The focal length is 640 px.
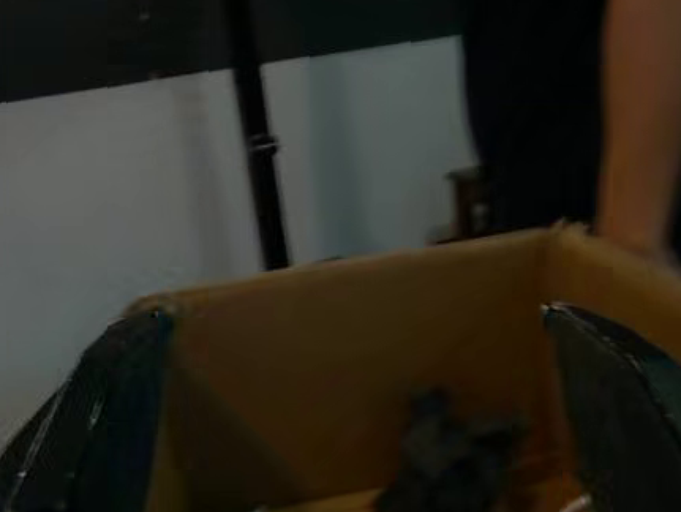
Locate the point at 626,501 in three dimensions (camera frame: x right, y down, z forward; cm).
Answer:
(3.6, 3.1, 8.4)

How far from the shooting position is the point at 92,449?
0.245 ft

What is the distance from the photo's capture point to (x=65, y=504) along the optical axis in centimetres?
6.8

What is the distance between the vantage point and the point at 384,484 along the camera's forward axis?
1.489 feet

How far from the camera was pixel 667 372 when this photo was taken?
8.4 cm

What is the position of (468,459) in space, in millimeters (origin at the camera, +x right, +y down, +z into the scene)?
(81, 128, 414)

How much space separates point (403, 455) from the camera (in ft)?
1.429

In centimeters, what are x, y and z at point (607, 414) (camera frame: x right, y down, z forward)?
(3.6, 2.2, 9.0)

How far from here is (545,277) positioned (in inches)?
17.71

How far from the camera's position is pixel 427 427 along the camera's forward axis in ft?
1.390

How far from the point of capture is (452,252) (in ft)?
1.428

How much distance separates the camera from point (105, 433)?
0.258 feet
